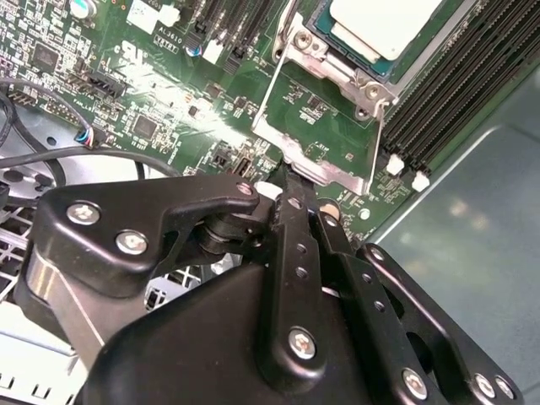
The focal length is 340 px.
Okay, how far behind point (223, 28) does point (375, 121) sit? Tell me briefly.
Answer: Just about 2.9 centimetres.
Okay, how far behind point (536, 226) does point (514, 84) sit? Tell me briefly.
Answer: Just about 3.9 centimetres.
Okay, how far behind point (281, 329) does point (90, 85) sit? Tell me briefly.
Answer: Just about 11.4 centimetres.
